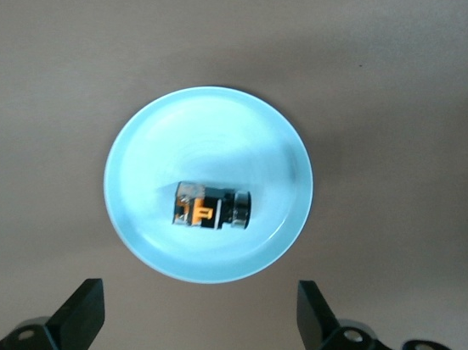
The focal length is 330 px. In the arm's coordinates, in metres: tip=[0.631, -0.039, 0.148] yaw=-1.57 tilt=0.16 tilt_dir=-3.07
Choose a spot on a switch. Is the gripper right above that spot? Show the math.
Switch: at (211, 207)
Spot straight below the gripper: (206, 213)
Gap right in the image ≈ 0.004 m
Gap up in the image ≈ 0.005 m
Image right, in the arm's axes = (cos(yaw), sin(yaw)) = (cos(-1.57), sin(-1.57)) = (0.001, -1.000)
Image up, in the arm's axes = (-sin(yaw), cos(yaw)) = (1.000, 0.001)
Move = gap right × image right + gap up × image up = 0.004 × (0.001, -1.000) + 0.005 × (1.000, 0.001) = (0.005, -0.004) m
Target = tip + move = (0.631, -0.039) + (0.005, -0.004) = (0.636, -0.043) m
Length of the move = √(0.005² + (-0.004)²) = 0.006 m
Lined up (within 0.02 m)? 0.006 < 0.02, so yes
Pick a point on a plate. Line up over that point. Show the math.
Plate: at (202, 129)
Spot straight below the gripper: (206, 213)
Gap right in the image ≈ -0.003 m
Gap up in the image ≈ 0.067 m
Image right, in the arm's axes = (cos(yaw), sin(yaw)) = (cos(-1.57), sin(-1.57)) = (0.001, -1.000)
Image up, in the arm's axes = (-sin(yaw), cos(yaw)) = (1.000, 0.001)
Move = gap right × image right + gap up × image up = -0.003 × (0.001, -1.000) + 0.067 × (1.000, 0.001) = (0.067, 0.003) m
Target = tip + move = (0.631, -0.039) + (0.067, 0.003) = (0.698, -0.036) m
Length of the move = √(0.067² + 0.003²) = 0.067 m
Lined up to begin with (within 0.02 m)? 0.067 ≥ 0.02, so no
